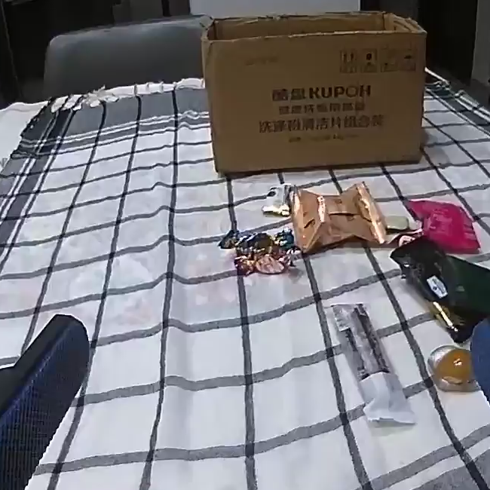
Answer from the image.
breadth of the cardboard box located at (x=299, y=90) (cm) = 23.0
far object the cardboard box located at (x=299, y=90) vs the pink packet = cardboard box
